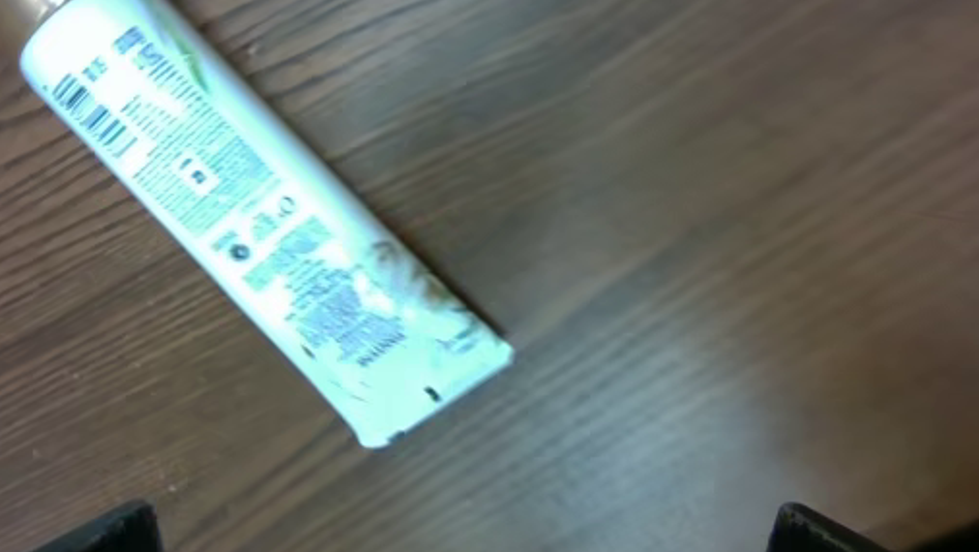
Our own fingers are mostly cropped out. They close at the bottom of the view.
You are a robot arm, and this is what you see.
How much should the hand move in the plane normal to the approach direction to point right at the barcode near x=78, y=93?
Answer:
4.6 in to the left and 2.0 in up
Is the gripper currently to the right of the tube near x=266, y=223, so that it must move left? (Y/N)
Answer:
Y
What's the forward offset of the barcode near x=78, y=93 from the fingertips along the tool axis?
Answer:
4.9 in
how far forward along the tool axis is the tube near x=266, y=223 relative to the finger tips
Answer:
5.3 in
